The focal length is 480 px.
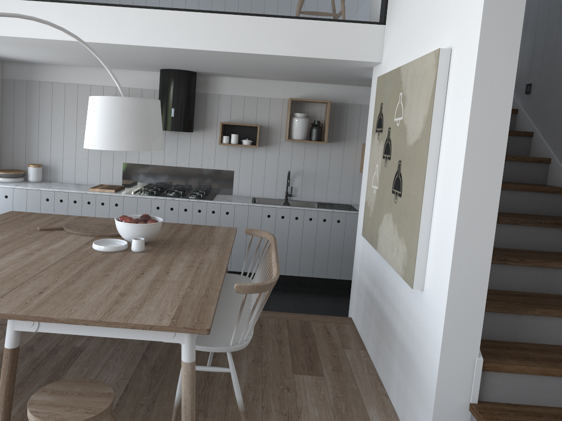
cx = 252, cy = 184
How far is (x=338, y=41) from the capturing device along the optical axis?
3794 millimetres

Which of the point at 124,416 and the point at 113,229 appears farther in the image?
the point at 113,229

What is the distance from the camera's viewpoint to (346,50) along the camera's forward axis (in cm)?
380

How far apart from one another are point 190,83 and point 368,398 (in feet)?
12.2

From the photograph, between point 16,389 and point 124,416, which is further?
point 16,389

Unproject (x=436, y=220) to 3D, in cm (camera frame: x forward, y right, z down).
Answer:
(239, 91, 18)

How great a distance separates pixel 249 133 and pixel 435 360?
153 inches

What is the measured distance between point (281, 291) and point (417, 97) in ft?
10.1

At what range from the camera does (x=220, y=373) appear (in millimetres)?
3089

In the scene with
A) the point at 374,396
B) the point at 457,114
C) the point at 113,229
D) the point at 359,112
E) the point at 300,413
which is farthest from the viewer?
the point at 359,112

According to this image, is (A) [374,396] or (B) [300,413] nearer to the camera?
(B) [300,413]

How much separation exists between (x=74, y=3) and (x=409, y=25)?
8.31 feet

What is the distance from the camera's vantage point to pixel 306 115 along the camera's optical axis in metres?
5.57

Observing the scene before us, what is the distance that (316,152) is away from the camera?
228 inches

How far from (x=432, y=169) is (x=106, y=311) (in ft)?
5.53

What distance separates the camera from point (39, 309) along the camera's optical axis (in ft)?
6.63

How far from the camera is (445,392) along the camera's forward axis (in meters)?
2.24

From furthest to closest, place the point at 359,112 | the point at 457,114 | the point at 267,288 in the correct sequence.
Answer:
the point at 359,112
the point at 267,288
the point at 457,114

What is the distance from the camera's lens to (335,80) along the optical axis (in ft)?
17.3

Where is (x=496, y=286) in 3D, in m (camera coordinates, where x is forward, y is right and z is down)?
(2.76, 1.39, 0.58)

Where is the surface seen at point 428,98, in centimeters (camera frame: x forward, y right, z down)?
(247, 89, -44)

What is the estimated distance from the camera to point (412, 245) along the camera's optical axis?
8.35 feet

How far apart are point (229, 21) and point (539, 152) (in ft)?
8.39
